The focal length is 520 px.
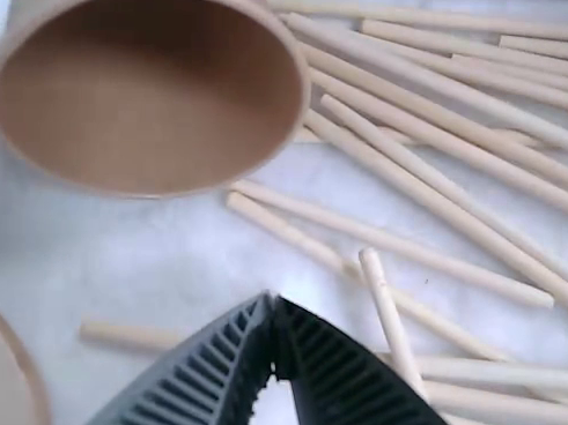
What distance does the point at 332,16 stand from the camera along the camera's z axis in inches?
6.41

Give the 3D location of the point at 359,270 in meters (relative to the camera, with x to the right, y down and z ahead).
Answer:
(0.021, 0.016, 0.146)

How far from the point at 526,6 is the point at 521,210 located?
0.213 ft

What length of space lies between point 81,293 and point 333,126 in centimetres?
8.6

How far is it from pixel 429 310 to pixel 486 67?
74 mm

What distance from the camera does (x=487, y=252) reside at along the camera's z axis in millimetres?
147

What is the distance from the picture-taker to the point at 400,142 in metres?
0.152

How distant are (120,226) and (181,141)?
31 mm

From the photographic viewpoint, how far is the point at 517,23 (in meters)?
0.157

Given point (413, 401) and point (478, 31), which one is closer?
point (413, 401)

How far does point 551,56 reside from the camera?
15.6 centimetres

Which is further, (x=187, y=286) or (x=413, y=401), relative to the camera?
(x=187, y=286)

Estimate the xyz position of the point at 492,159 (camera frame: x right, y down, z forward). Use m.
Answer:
(0.059, -0.015, 0.148)

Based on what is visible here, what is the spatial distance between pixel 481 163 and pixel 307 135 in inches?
1.98

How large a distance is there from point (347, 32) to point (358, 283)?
0.248 ft

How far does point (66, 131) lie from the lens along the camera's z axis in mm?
130

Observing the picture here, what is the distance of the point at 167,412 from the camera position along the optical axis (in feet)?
0.297

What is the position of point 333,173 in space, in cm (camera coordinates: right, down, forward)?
(1.5, -1.1, 15.3)

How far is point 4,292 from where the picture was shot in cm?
15.0

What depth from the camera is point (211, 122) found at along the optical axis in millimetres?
148
